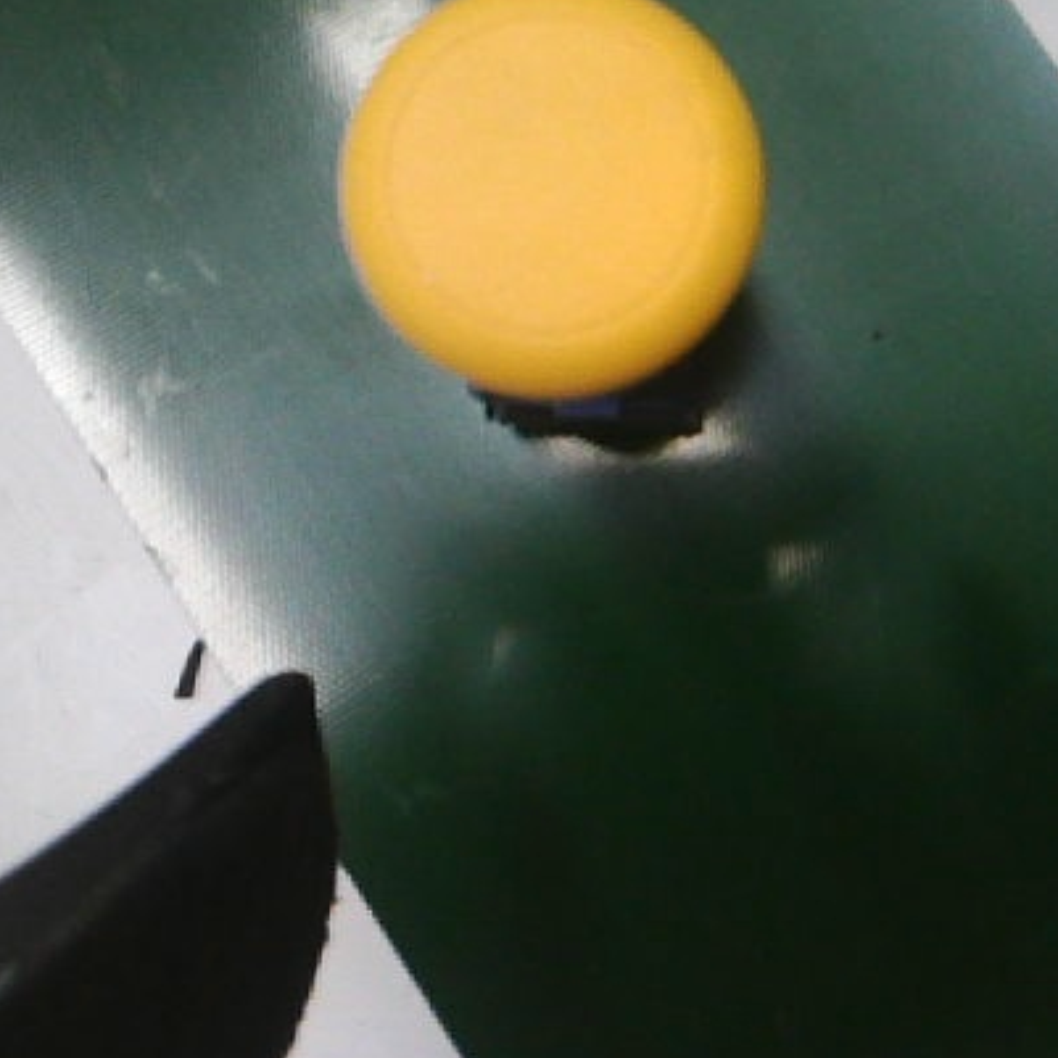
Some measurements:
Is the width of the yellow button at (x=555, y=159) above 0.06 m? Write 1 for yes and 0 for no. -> 0
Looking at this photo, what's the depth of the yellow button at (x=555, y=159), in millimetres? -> 108 mm
